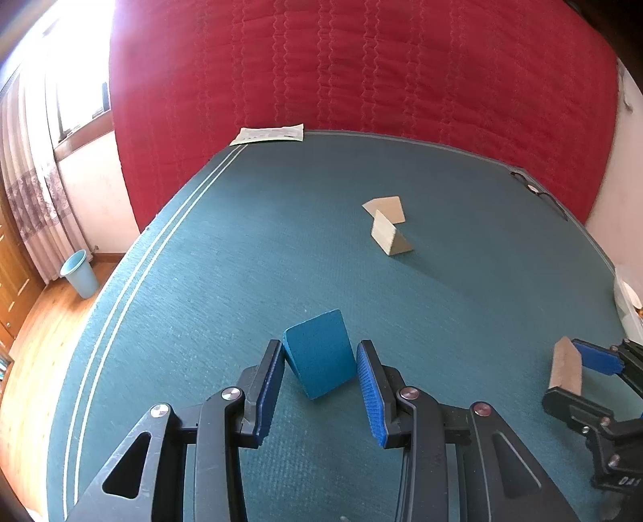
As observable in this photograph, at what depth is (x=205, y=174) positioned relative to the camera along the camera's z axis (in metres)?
0.318

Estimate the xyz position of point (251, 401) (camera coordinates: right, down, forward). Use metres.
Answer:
(-0.024, 0.041, 0.075)

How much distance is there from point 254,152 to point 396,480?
1.518ft

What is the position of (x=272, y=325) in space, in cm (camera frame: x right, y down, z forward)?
(-3.2, 2.7, 15.2)

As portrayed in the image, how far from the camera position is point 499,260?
0.673 ft

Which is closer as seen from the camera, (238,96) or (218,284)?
(218,284)

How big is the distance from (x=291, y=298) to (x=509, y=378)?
0.163 metres

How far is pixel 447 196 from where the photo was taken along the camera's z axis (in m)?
0.290

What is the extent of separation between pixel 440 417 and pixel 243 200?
0.879ft

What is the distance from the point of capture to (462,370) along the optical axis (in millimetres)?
130

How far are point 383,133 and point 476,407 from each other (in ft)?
1.953

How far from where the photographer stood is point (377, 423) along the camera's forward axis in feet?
0.242

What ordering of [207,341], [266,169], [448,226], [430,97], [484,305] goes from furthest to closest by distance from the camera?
[430,97] > [266,169] > [448,226] > [484,305] > [207,341]

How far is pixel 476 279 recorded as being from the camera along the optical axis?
0.609ft

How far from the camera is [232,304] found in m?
0.162

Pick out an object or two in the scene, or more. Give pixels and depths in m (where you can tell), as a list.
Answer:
- red quilted backdrop (362, 72): 0.401 m
- blue wedge block (322, 353): 0.113 m
- light wooden wedge (388, 237): 0.192 m
- blue bin (78, 273)
- light wooden square block (386, 207)
- green table cover (241, 261): 0.191 m

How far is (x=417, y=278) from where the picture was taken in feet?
0.602

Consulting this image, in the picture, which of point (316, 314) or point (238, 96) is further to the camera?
point (238, 96)
